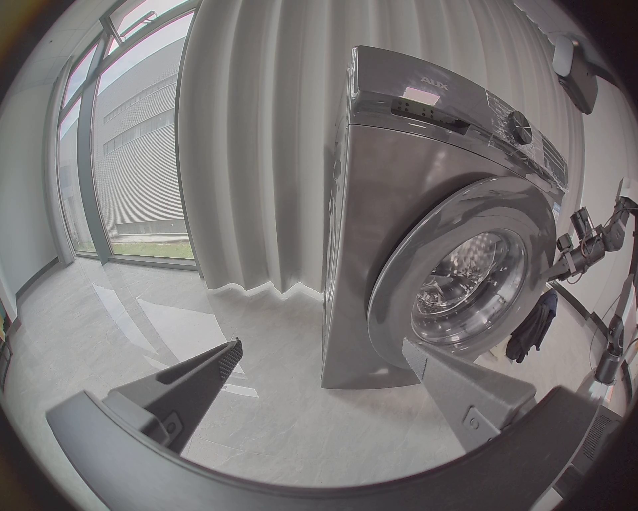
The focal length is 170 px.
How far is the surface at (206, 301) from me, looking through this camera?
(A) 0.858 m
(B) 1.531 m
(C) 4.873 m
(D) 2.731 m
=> A
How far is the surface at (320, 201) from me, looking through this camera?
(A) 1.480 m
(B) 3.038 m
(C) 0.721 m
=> C
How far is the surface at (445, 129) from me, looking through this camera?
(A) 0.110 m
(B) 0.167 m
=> B
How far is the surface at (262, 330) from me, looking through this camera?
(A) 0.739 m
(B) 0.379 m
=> A
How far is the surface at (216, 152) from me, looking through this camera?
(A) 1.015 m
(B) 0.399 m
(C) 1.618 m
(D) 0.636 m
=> D
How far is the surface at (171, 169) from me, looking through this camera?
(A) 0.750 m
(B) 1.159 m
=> A
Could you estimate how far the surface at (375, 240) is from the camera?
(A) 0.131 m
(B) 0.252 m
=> B
